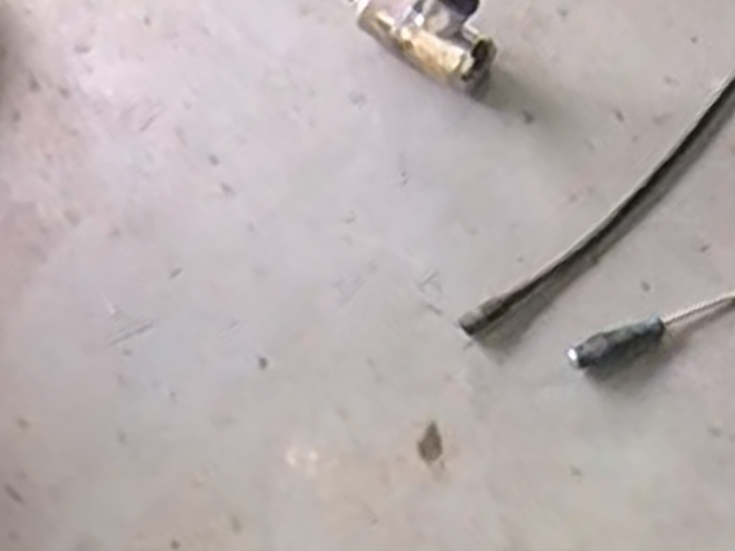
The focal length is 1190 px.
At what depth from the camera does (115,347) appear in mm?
1364

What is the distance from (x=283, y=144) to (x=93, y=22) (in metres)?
0.28

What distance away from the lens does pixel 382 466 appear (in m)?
1.33

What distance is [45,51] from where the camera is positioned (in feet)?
4.69

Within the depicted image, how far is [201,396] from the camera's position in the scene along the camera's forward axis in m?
1.36

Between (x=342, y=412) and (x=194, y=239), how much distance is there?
266mm

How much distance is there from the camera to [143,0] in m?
1.46

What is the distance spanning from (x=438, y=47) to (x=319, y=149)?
19.8 cm

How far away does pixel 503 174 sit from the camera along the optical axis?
4.531 ft

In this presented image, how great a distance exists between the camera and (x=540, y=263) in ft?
4.37

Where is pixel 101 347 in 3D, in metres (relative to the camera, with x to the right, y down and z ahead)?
(-0.299, 0.081, 1.364)

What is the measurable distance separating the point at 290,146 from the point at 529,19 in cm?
32.3

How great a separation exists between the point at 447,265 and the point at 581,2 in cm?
35.8

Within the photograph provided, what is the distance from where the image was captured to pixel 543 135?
137.7cm

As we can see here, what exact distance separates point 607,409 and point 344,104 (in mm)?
474

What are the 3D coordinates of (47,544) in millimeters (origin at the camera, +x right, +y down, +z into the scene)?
(-354, 298, 1352)

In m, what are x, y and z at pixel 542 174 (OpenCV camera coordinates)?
(0.204, -0.118, 1.368)

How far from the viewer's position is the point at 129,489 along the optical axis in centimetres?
135.8
